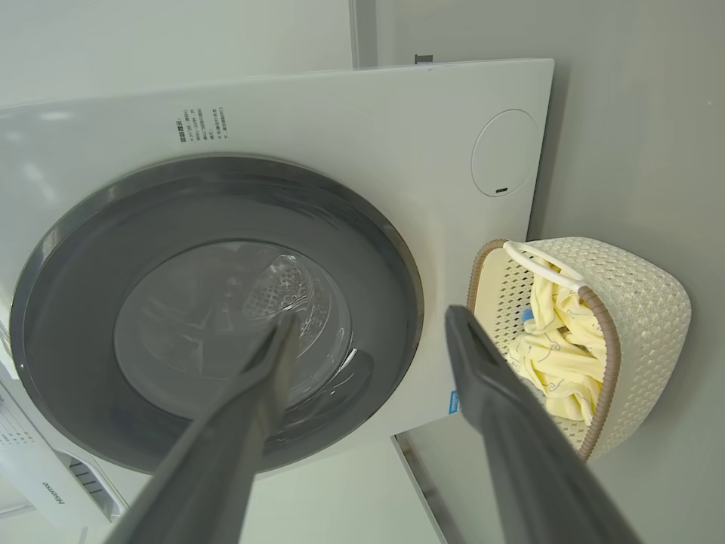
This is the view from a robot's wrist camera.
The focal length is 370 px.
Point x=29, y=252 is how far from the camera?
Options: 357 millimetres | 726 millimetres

357 millimetres

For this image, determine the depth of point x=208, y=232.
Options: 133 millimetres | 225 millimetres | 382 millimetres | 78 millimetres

382 millimetres

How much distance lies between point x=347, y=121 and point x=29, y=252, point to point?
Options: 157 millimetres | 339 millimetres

339 millimetres

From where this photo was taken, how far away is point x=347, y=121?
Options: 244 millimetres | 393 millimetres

393 millimetres

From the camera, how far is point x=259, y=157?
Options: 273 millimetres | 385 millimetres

385 millimetres

